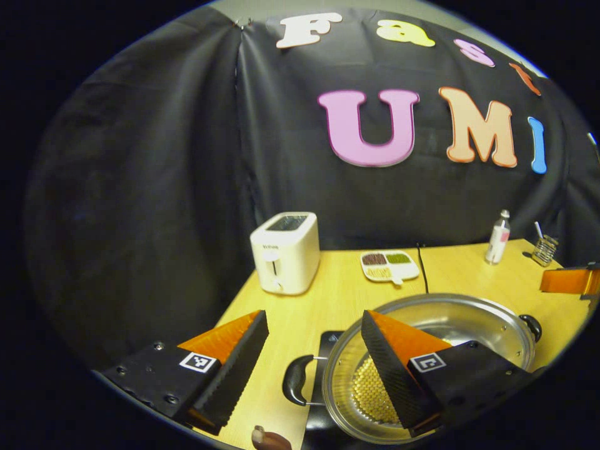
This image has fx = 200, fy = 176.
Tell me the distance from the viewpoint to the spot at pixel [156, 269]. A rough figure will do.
It's roughly 302 millimeters from the lens.
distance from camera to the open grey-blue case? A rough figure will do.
This photo doesn't show any open grey-blue case.
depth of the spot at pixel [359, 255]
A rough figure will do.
576 millimeters from the camera.
